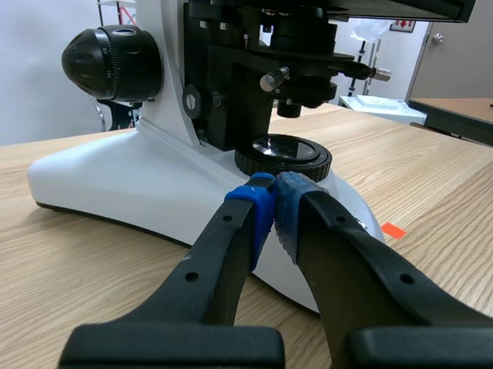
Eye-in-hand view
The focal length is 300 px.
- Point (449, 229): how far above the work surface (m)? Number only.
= 0.000
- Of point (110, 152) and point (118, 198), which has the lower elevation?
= point (118, 198)
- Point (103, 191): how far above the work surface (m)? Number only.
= 0.039
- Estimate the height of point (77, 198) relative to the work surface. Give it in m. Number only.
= 0.027
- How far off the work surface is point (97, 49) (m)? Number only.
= 0.136
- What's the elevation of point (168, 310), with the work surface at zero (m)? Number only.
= 0.105
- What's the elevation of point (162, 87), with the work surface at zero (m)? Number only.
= 0.110
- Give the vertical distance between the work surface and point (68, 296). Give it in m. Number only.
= 0.000
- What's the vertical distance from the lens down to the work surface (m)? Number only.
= 0.155
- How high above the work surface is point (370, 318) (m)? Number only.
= 0.098
